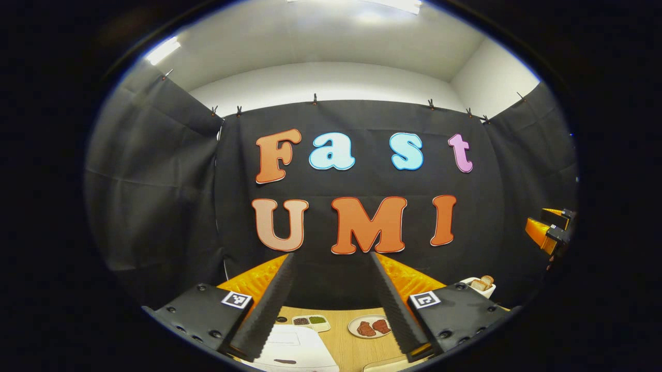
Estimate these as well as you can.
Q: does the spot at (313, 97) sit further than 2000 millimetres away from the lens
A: No
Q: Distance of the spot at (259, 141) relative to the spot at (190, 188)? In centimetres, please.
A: Roughly 52.9 centimetres
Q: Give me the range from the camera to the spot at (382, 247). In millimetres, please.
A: Roughly 696 millimetres
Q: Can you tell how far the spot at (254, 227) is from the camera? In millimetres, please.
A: Roughly 871 millimetres
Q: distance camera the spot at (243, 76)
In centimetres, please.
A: Roughly 106.7 centimetres
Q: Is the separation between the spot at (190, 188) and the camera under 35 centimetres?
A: No
